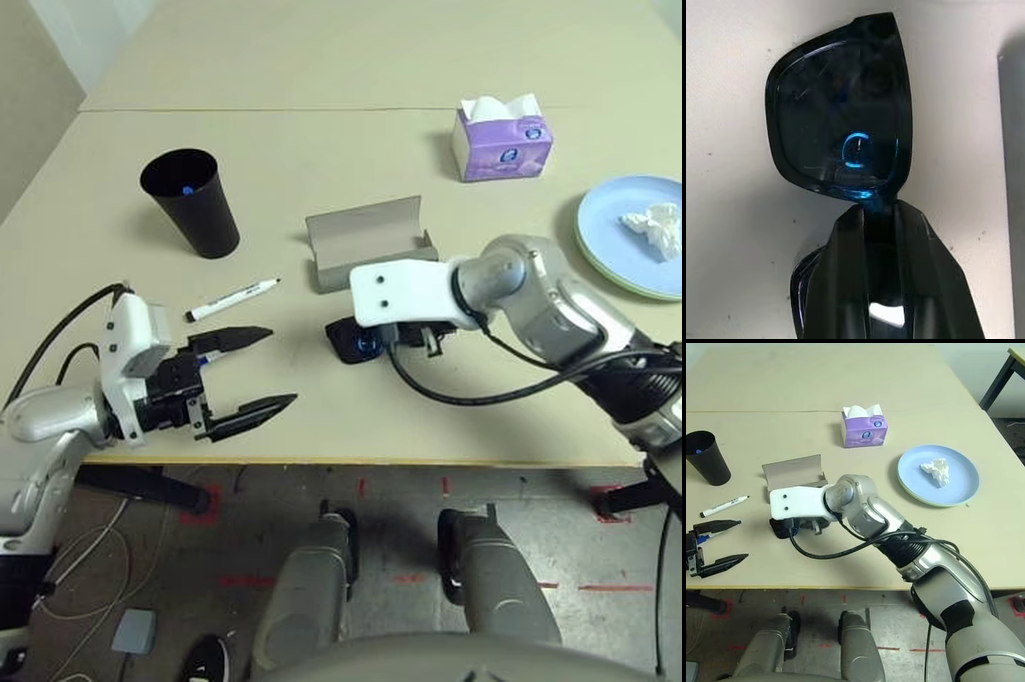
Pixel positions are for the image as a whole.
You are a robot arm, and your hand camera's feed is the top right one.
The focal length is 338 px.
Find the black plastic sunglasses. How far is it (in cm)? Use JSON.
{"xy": [839, 121], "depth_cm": 12.0}
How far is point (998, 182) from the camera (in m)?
0.169
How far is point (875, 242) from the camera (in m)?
0.121
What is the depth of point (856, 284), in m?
0.088
